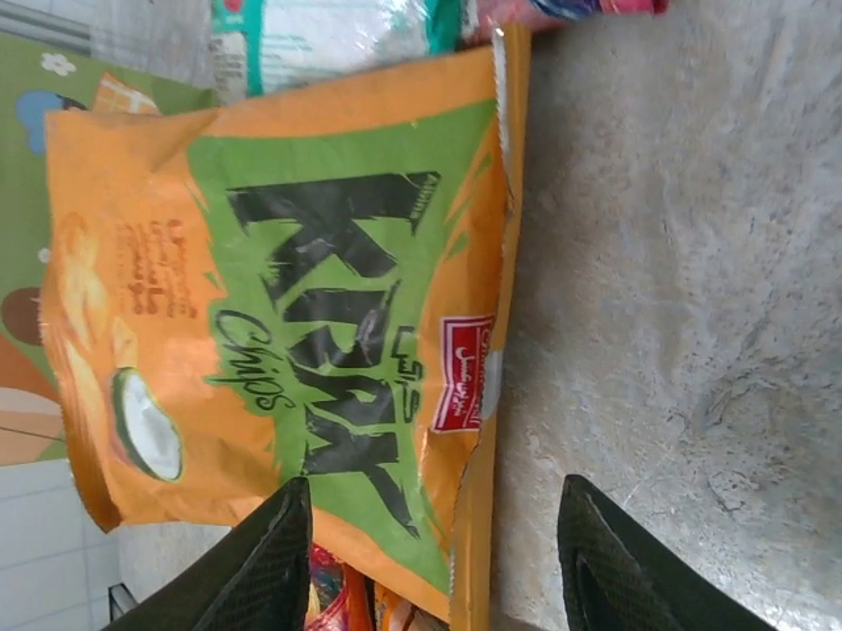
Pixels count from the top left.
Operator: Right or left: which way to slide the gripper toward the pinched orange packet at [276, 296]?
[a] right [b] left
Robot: [b] left
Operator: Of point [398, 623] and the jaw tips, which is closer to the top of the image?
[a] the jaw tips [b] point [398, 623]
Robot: [a] the jaw tips
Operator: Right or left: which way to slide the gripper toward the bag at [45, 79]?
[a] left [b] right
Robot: [a] left
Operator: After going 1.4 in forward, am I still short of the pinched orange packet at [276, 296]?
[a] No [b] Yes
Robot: [b] Yes
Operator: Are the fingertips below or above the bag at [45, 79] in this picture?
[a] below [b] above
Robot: [a] below
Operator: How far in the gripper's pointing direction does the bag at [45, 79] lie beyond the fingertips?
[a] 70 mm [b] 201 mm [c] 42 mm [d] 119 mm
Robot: [b] 201 mm
